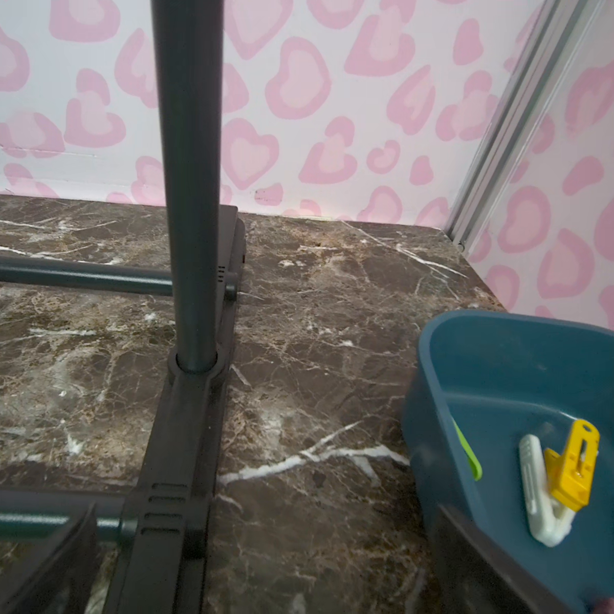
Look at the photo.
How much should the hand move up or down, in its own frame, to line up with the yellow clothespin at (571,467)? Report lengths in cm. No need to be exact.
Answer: down by 6 centimetres
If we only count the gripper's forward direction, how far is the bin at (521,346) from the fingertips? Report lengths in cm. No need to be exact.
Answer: around 13 centimetres
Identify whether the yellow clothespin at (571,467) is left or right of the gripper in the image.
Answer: right
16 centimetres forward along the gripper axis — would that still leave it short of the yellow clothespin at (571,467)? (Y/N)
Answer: N
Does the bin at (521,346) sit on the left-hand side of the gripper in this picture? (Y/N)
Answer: N
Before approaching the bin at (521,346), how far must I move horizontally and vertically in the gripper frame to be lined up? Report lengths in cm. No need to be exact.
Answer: right by 16 centimetres; down by 3 centimetres
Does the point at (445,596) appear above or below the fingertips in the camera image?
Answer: below
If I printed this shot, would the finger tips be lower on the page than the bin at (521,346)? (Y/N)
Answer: Y
